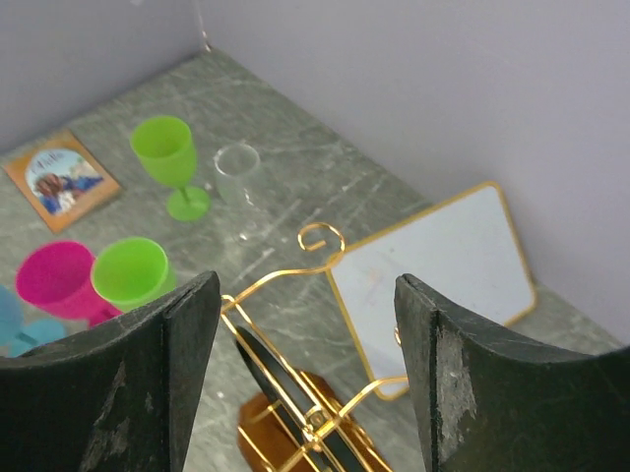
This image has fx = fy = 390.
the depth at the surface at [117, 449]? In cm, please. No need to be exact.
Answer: 7 cm
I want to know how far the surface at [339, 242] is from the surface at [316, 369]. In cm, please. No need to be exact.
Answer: 21 cm
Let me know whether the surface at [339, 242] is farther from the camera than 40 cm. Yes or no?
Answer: Yes
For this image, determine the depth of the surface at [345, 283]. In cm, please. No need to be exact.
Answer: 49 cm
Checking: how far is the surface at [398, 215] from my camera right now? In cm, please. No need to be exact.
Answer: 70 cm
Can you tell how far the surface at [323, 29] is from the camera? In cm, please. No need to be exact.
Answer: 65 cm
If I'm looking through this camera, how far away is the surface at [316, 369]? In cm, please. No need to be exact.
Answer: 55 cm
